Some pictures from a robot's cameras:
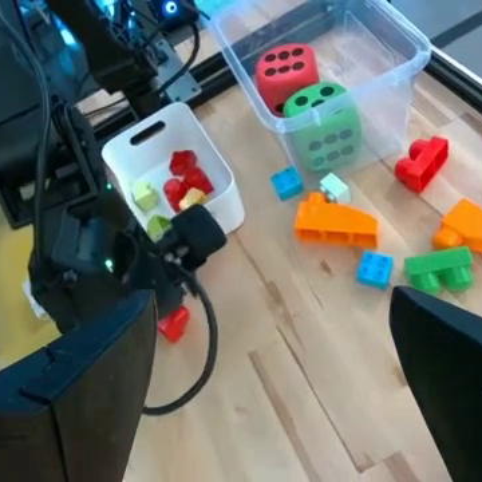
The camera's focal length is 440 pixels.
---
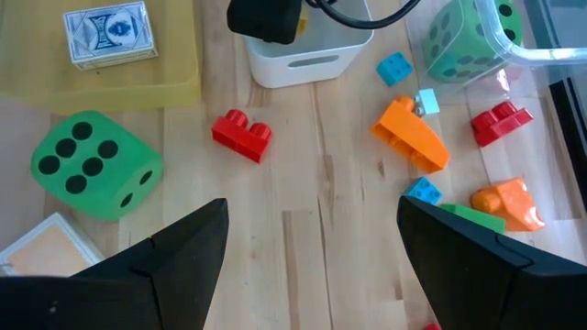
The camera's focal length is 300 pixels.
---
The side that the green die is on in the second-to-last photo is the right.
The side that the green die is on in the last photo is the left.
